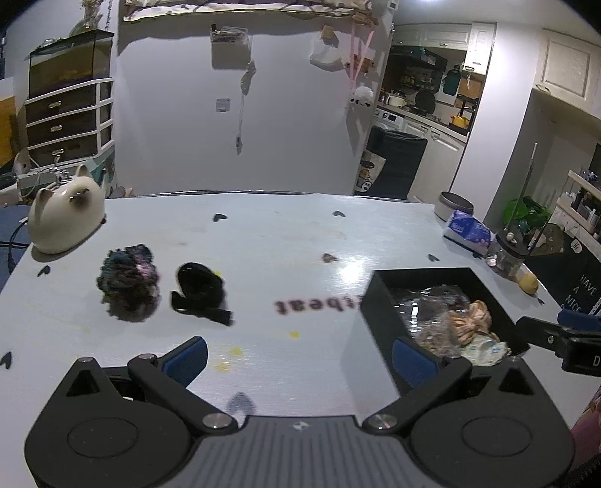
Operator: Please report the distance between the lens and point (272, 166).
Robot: It's about 117.6 cm away.
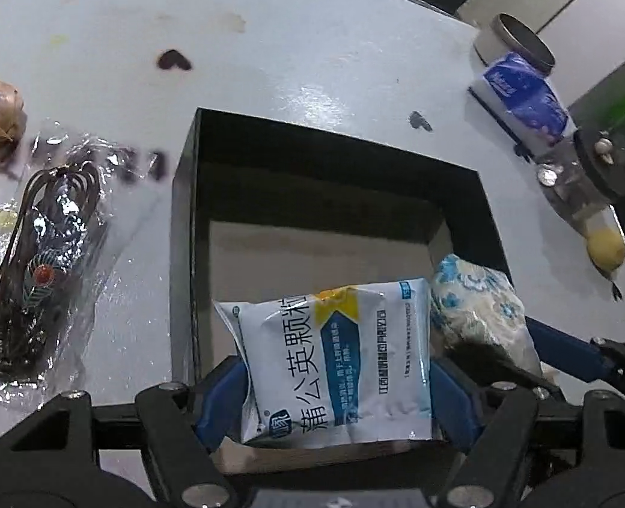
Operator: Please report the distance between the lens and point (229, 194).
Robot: It's about 27.4 cm away.
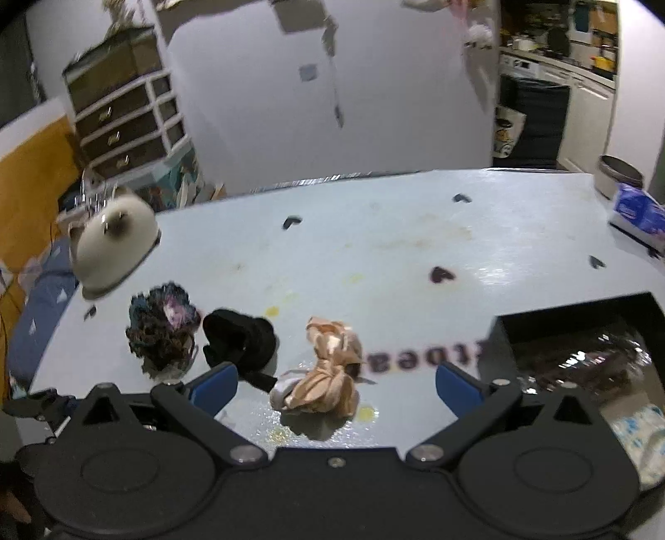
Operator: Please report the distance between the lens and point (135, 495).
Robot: It's about 3.7 cm away.
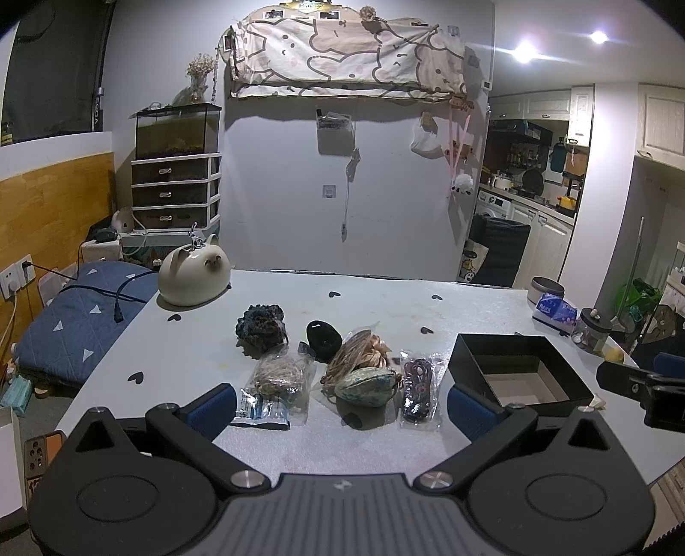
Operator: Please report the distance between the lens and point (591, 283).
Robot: It's about 159.9 cm away.
